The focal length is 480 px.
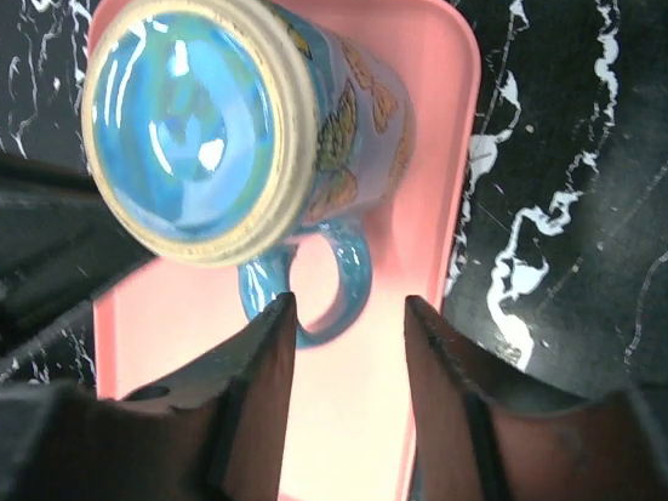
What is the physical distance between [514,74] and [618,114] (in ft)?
0.151

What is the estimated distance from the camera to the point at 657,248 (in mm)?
195

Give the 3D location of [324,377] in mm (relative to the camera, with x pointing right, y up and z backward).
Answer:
(-5, -72, -272)

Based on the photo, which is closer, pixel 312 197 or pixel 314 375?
pixel 312 197

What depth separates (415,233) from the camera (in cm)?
23.2

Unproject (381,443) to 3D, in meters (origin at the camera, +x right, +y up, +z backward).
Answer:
(0.027, -0.108, -0.267)

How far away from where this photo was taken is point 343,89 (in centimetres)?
14.1

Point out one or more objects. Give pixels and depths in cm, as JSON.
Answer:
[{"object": "mug", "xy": [206, 126], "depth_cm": 12.9}]

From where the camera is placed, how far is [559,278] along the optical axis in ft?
0.699

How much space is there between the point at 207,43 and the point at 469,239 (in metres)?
0.150

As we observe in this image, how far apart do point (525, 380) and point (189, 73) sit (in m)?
0.110

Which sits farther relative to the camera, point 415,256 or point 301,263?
point 301,263

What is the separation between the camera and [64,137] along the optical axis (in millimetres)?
313

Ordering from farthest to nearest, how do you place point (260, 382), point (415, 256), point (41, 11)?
point (41, 11)
point (415, 256)
point (260, 382)

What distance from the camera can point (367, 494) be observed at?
0.278 meters

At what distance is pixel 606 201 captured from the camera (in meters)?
0.199

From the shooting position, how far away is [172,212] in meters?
0.140

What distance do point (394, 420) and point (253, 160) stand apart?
187 mm
